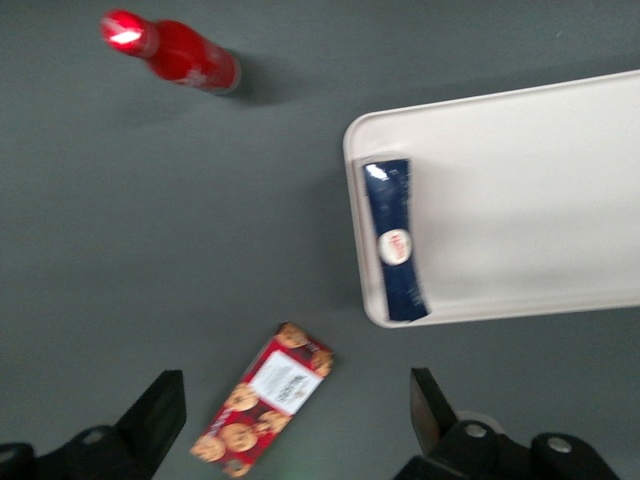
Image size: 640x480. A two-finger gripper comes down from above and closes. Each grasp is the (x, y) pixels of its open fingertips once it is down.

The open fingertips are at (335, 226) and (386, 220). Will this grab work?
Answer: No

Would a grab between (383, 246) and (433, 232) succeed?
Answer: No

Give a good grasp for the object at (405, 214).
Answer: [[363, 244], [420, 235]]

